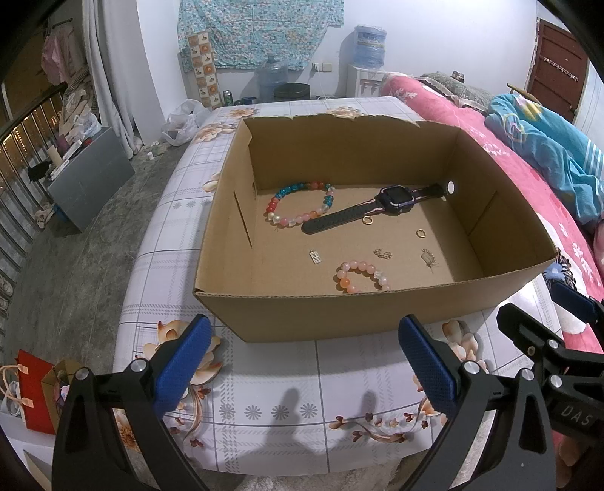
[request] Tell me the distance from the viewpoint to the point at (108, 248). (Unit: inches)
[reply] 33.6 in.
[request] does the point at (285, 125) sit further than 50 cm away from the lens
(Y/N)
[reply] N.
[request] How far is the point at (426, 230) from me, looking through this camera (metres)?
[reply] 0.268 m.
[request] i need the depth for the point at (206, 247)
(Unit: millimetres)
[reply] 126 mm.
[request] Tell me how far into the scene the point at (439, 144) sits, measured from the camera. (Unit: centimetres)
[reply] 25.4 cm.
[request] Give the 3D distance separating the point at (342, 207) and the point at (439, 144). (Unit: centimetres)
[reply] 16.9 cm.
